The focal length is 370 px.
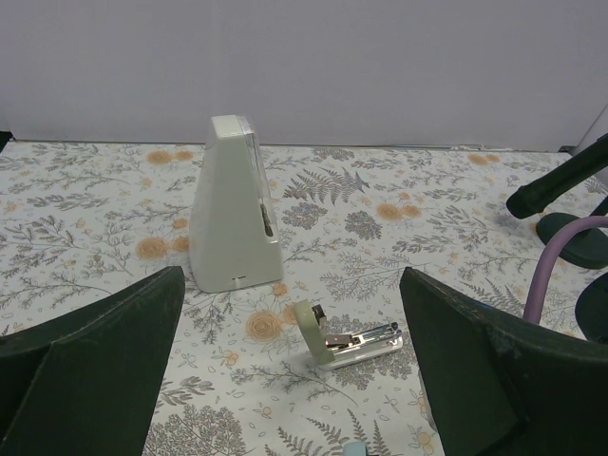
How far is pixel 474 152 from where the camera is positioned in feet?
2.525

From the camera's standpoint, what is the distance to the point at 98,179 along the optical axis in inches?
22.09

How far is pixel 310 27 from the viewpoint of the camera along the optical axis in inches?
22.91

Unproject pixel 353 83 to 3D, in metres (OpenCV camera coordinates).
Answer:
(0.102, -0.263, 0.659)

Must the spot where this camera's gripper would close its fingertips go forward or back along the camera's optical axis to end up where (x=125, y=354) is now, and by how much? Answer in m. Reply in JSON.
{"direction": "back", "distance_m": 0.050}

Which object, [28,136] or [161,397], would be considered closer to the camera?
[161,397]

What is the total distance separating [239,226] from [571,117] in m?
0.804

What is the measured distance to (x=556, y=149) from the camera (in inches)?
33.57

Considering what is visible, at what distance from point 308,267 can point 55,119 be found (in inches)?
19.28

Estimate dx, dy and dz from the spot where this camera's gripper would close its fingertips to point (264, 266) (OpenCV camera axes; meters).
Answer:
(-0.037, 0.024, 0.295)

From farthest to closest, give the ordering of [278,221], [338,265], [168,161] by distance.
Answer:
[168,161] > [278,221] > [338,265]

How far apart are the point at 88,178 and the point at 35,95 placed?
0.166m

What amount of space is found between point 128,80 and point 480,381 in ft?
2.138

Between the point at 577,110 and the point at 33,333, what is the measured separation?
3.293ft

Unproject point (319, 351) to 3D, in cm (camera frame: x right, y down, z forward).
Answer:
(2.2, 11.4, 35.4)

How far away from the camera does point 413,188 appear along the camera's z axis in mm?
652

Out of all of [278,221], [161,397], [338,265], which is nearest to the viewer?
[161,397]

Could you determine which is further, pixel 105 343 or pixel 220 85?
pixel 220 85

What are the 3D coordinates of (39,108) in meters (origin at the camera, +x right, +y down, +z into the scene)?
(-0.415, -0.198, 0.594)

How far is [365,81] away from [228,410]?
0.567 meters

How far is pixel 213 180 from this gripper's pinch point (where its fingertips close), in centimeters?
22.9

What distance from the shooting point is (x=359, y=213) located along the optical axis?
0.586 metres

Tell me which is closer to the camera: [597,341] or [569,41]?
[597,341]

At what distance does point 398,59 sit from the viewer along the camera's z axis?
64.3cm

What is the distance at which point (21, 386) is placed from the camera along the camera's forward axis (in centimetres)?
6.1

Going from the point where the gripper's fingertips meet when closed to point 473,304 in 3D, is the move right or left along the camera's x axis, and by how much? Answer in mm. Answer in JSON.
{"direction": "right", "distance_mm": 50}

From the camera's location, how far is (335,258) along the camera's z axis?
1.677ft
